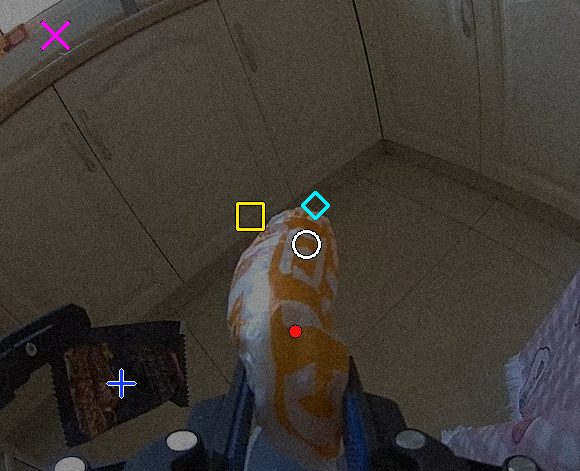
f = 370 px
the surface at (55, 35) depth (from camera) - 39 in.
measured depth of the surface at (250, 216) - 44 in.
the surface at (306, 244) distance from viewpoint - 6 in.
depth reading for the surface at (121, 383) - 7 in.
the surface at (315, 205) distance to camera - 51 in.
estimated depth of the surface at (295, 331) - 4 in.
